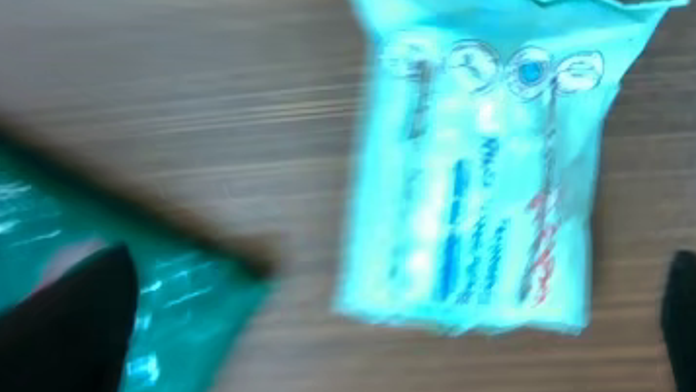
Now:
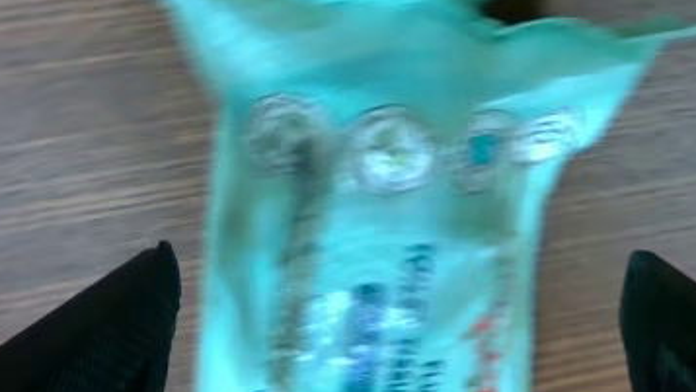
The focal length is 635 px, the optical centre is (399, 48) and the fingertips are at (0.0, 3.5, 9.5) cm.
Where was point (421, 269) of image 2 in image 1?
[485, 154]
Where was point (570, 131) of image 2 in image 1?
[594, 70]
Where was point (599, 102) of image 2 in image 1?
[614, 51]
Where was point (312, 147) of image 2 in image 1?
[426, 64]
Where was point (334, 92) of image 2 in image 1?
[438, 31]
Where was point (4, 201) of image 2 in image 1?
[241, 104]
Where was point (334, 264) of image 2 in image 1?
[437, 142]
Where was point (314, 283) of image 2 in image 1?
[425, 155]
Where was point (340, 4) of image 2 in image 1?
out of view
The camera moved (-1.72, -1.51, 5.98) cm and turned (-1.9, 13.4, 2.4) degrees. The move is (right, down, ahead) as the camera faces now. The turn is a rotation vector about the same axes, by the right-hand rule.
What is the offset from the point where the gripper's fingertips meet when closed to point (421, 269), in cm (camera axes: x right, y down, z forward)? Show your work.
Same point in image 1: (485, 154)
Lens distortion: small
With the camera's turn undone = (485, 154) rotated by (1.9, -13.4, -2.4) degrees = (340, 131)
Parallax in y = 131 - 269 = -138 px
Pixels from centre = 131 - 48 = 83 px
Depth = (focal length * move down - pixels from centre * move ahead) / parallax = (635 * (-1.51) - 83 * 5.98) / (-138) = (-958.85 - 496.34) / (-138) = -1455.19 / (-138) = 10.5 cm
Right of the camera = (x - centre x) * depth / focal length = (421 - 399) * 10.5 / 635 = 0.4 cm
Down from the camera = (y - centre y) * depth / focal length = (269 - 48) * 10.5 / 635 = 3.7 cm
Offset = (right, down, depth) - fingertips = (0.4, 3.7, 10.5) - (0.0, 3.5, 9.5) = (0.4, 0.2, 1.0) cm
Between the fingers? maybe
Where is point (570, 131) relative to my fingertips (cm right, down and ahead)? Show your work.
Same point in image 1: (594, 70)
Lens distortion: small
With the camera's turn undone = (594, 70) rotated by (1.9, -13.4, -2.4) degrees = (440, 44)
Parallax in x = 440 - 570 = -130 px
Pixels from centre = 440 - 399 = 41 px
Depth = (focal length * move right - pixels from centre * move ahead) / parallax = (635 * (-1.72) - 41 * 5.98) / (-130) = (-1092.2 - 245.18) / (-130) = -1337.38 / (-130) = 10.3 cm
Right of the camera = (x - centre x) * depth / focal length = (570 - 399) * 10.3 / 635 = 2.8 cm
Down from the camera = (y - centre y) * depth / focal length = (131 - 48) * 10.3 / 635 = 1.3 cm
Offset = (right, down, depth) - fingertips = (2.8, 1.3, 10.3) - (0.0, 3.5, 9.5) = (2.8, -2.2, 0.8) cm
Between the fingers? no
